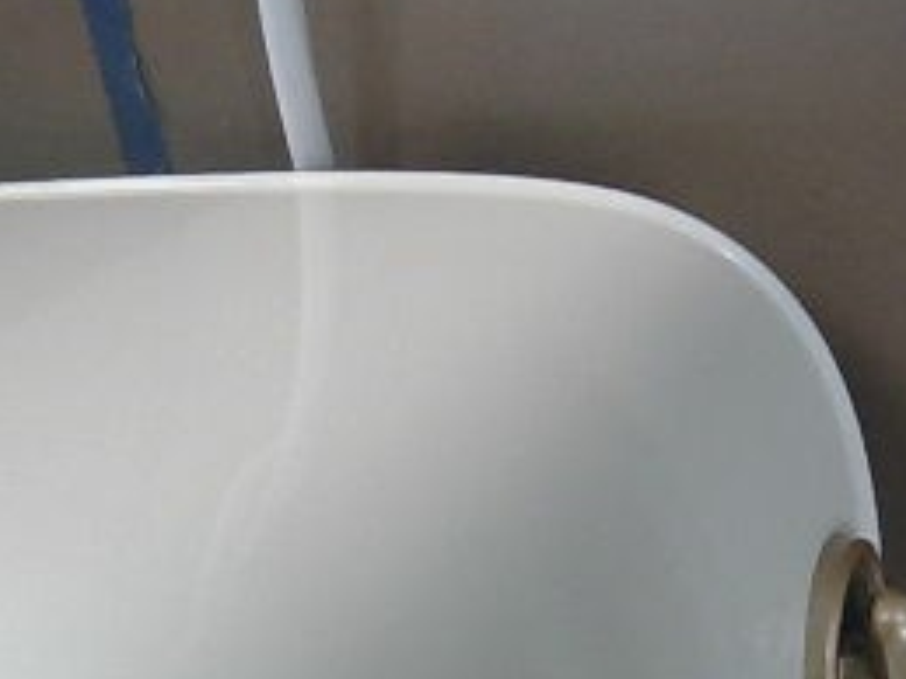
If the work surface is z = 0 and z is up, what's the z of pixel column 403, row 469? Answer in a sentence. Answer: Measured up from the work surface, pixel column 403, row 469 is at 10.6 cm.
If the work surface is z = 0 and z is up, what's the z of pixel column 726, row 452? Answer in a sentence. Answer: Relative to the work surface, the height of pixel column 726, row 452 is 5.9 cm.
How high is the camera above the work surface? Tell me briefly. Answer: The lens's height over the work surface is 24.1 cm.
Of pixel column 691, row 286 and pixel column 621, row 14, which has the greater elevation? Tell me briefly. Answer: The one that's higher is pixel column 691, row 286.
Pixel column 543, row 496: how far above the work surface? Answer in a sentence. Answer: Measured up from the work surface, pixel column 543, row 496 is at 9.6 cm.
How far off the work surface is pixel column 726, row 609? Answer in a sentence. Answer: Relative to the work surface, the height of pixel column 726, row 609 is 7.4 cm.
